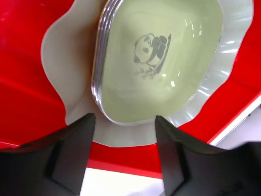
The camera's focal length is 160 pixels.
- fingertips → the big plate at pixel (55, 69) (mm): 70
